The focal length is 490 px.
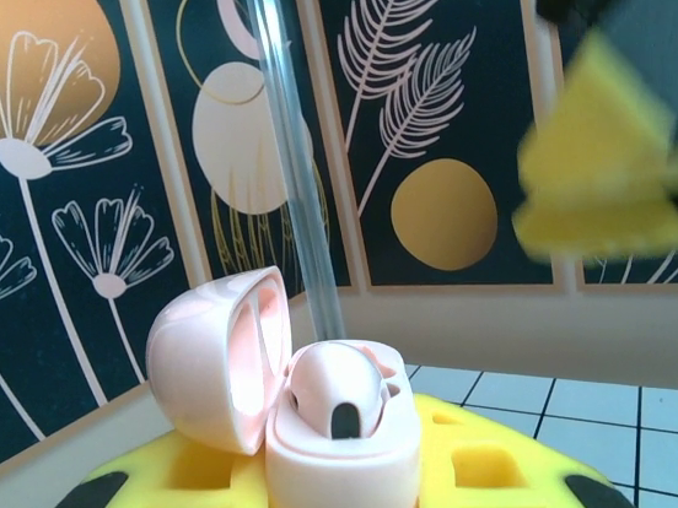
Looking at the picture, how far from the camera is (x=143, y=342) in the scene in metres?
0.63

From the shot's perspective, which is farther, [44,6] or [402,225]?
[402,225]

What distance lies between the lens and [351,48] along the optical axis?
2.540 feet

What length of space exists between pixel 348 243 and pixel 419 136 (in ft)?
0.77

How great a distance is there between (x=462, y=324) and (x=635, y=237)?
642 millimetres

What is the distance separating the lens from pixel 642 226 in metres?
0.18

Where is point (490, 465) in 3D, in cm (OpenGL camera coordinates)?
(2.4, -3.4, -7.8)

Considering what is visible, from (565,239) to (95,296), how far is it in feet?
1.79

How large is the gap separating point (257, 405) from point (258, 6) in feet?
2.85

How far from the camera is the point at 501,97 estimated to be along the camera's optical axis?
67.7cm

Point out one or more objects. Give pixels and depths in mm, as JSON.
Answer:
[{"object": "charging case", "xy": [342, 466], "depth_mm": 64}]

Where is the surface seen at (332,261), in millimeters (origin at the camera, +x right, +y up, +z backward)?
(-13, -15, -915)

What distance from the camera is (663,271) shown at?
0.63 meters

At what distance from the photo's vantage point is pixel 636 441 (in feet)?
1.69

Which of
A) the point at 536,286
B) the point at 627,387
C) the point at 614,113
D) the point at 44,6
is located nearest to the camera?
the point at 614,113

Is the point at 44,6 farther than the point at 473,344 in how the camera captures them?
No

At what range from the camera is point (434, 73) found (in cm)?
71.8

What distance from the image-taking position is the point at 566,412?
583 mm
